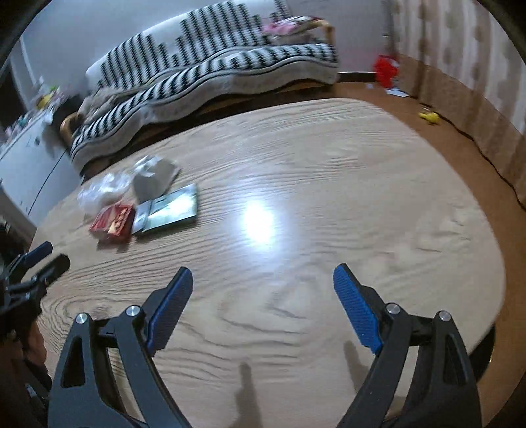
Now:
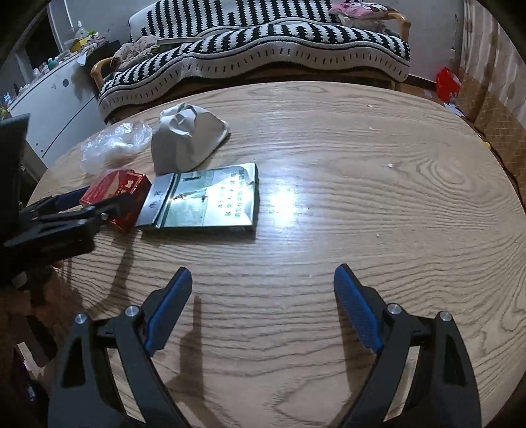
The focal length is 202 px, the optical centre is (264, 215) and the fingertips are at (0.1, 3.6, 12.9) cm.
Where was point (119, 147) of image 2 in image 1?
[109, 191]
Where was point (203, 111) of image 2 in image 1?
[161, 159]
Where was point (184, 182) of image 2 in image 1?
[157, 203]
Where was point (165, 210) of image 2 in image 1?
[147, 222]
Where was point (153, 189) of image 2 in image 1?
[139, 212]
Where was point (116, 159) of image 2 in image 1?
[108, 200]
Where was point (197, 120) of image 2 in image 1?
[158, 165]
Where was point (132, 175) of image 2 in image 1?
[124, 206]
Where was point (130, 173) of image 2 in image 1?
[122, 206]
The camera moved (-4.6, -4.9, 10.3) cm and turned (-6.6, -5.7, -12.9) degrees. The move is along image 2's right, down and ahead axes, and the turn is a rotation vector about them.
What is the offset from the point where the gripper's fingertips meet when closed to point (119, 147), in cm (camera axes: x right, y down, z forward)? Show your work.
Same point in image 1: (109, 191)
Lens distortion: too large to triangulate
Depth: about 21.0 cm
Right of the camera: about -19.6 cm
Down from the camera: about -9.3 cm
From the fingertips = (right, down, depth) - fingertips = (-19.6, -9.3, 21.0) - (0.1, 3.6, 12.9) = (-19.7, -12.9, 8.1) cm
Would closing now pinch that exact spot? no
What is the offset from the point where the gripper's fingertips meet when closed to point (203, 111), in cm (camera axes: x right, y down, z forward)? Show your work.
Same point in image 1: (161, 159)
Lens distortion: too large to triangulate
Depth: about 17.1 cm
Right of the camera: about -5.9 cm
Down from the camera: about -10.1 cm
From the fingertips = (right, down, depth) - fingertips = (-5.9, -10.1, 17.1) - (0.1, 3.6, 12.9) = (-6.0, -13.7, 4.2) cm
Would closing now pinch that exact spot? no
